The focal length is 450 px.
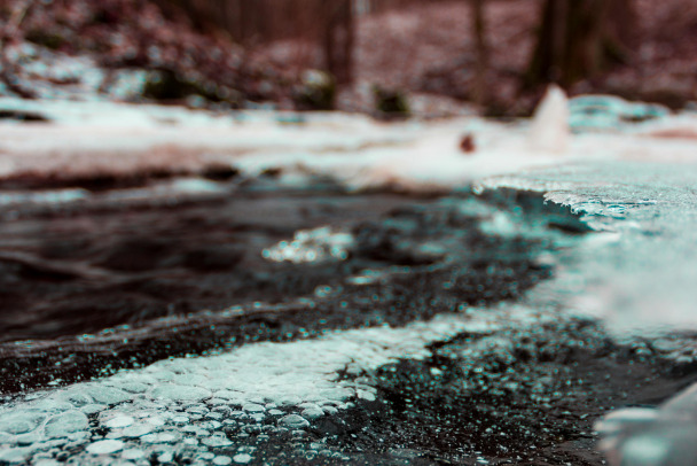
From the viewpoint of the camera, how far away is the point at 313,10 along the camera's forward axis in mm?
12453

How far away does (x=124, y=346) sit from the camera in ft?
3.52

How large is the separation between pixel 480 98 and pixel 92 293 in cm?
1314

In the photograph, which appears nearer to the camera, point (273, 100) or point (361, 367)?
point (361, 367)

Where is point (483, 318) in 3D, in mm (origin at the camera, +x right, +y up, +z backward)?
(389, -247, -1314)

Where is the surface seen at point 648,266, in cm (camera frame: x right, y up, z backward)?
(92, -10, -139)

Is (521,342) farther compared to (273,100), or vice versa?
(273,100)

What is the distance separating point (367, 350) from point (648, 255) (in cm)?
89

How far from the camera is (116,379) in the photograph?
87 centimetres

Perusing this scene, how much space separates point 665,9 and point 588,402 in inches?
868

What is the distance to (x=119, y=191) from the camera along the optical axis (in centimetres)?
376

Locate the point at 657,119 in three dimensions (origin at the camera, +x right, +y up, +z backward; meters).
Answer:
(4.25, 1.56, -6.26)

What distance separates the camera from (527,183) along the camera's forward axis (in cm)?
116

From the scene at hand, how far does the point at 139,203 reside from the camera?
11.1 feet

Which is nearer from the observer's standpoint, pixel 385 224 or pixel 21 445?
pixel 21 445

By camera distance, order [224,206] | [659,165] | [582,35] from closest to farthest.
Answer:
1. [659,165]
2. [224,206]
3. [582,35]

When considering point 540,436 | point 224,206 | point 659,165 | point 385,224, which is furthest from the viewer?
point 224,206

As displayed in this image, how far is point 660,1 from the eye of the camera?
18344mm

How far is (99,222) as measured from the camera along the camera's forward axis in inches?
112

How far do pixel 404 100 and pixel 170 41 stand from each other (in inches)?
240

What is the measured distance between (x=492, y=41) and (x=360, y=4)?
10830mm

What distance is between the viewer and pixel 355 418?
2.64ft

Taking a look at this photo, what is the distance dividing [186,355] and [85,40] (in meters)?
7.29
